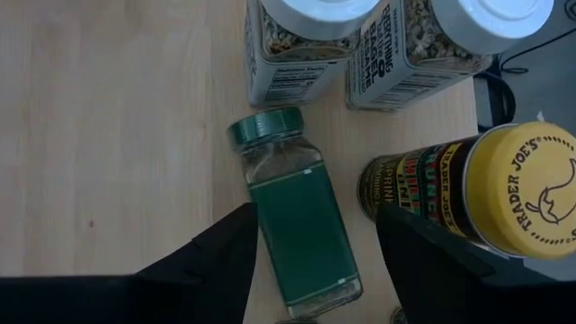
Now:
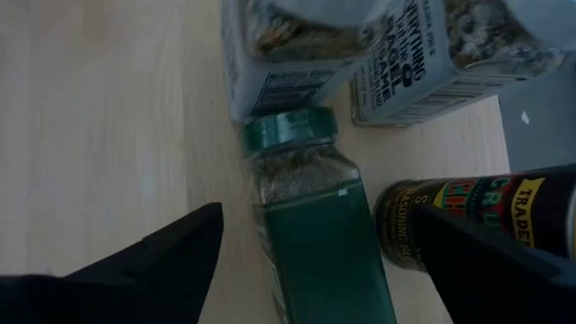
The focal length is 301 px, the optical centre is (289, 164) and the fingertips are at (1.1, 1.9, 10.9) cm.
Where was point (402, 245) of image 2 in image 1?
[376, 203]
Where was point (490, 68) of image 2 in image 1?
[435, 64]
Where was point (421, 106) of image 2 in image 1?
[395, 93]
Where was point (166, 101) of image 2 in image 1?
[193, 87]
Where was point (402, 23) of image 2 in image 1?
[380, 28]
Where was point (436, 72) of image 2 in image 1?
[399, 66]
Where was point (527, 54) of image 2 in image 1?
[460, 55]
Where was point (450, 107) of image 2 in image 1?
[421, 95]
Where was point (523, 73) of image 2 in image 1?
[464, 69]
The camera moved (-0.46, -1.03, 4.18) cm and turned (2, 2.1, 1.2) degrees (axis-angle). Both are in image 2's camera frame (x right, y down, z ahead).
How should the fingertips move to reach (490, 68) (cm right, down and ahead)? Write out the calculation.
Match in image 1: (435, 64)
Lens distortion: small
Without the rotation = (435, 64) rotated by (-2, -2.1, -1.2) degrees = (418, 74)
Shift in x = 418 − 490 = -72 px
Pixels from centre = 418 − 289 = 129 px
Depth = (focal length × move right − pixels from centre × move ahead) / shift = (301 × (-0.46) − 129 × 4.18) / (-72) = (-138.46 − 539.22) / (-72) = -677.68 / (-72) = 9.4 cm
Right of the camera = (x − centre x) × depth / focal length = (490 − 289) × 9.4 / 301 = 6.3 cm
Down from the camera = (y − centre y) × depth / focal length = (68 − 164) × 9.4 / 301 = -3.0 cm
From the fingertips = (right, down, depth) − fingertips = (6.3, -3.0, 9.4) − (1.1, 1.9, 10.9) = (5.2, -4.9, -1.5) cm
Would the fingertips close on that exact spot? no
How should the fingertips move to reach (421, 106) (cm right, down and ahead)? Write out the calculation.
Match in image 1: (395, 93)
Lens distortion: small
Without the rotation = (395, 93) rotated by (-2, -2.1, -1.2) degrees = (381, 103)
Shift in x = 381 − 421 = -40 px
Pixels from centre = 381 − 289 = 92 px
Depth = (focal length × move right − pixels from centre × move ahead) / shift = (301 × (-0.46) − 92 × 4.18) / (-40) = (-138.46 − 384.56) / (-40) = -523.02 / (-40) = 13.1 cm
Right of the camera = (x − centre x) × depth / focal length = (421 − 289) × 13.1 / 301 = 5.7 cm
Down from the camera = (y − centre y) × depth / focal length = (106 − 164) × 13.1 / 301 = -2.5 cm
From the fingertips = (right, down, depth) − fingertips = (5.7, -2.5, 13.1) − (1.1, 1.9, 10.9) = (4.6, -4.4, 2.2) cm
Would the fingertips close on that exact spot? no
